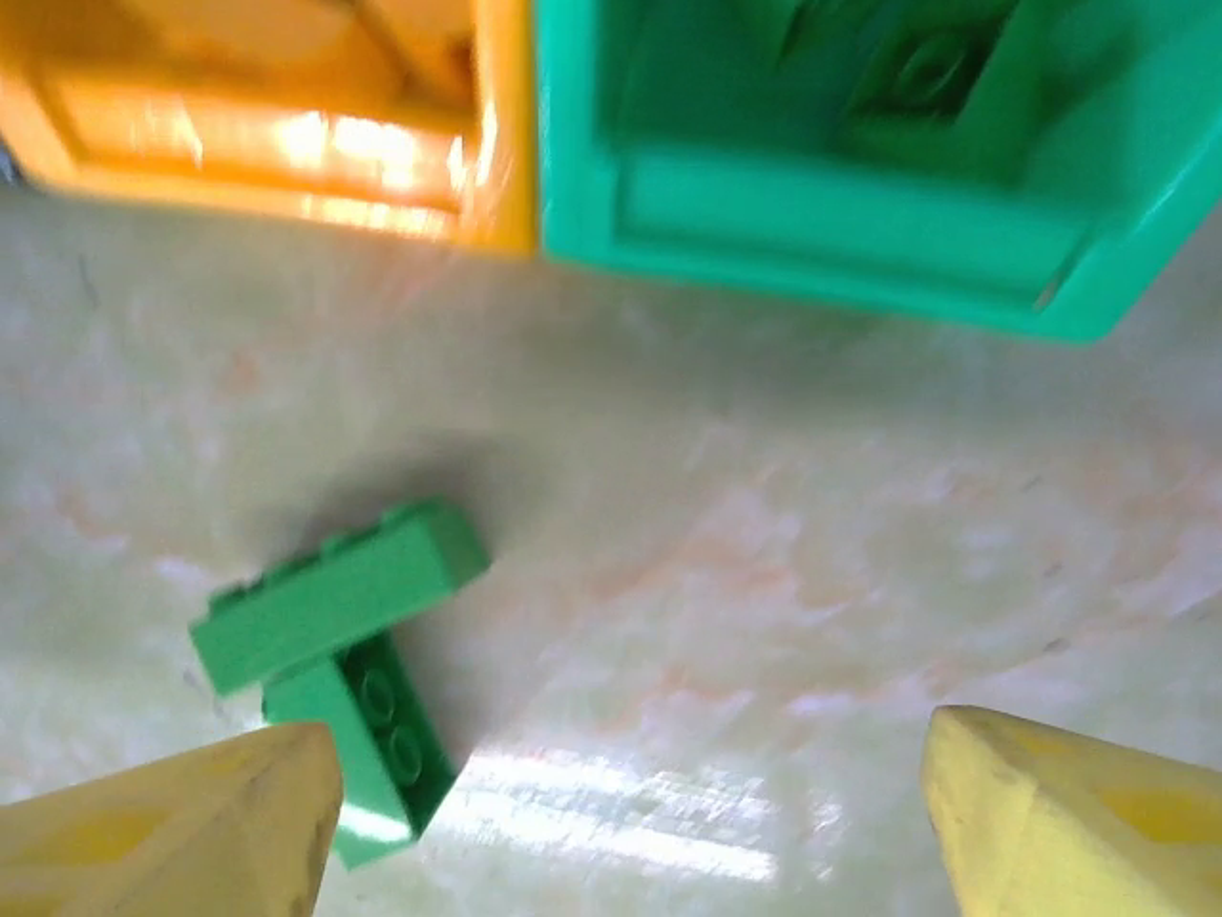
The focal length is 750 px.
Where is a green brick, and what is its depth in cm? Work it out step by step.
Pixel: (319, 602)
Edges: (201, 657), (473, 530)
Apparent size = √((473 - 201)² + (657 - 530)²) = 300 px
Real size ≈ 6.9 cm
Distance from the camera = focal length · real size / apparent size = 750 · 6.9 / 300 = 17.2 cm
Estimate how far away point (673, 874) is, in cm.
19.7
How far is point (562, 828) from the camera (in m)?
0.199
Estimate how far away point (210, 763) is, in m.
0.079
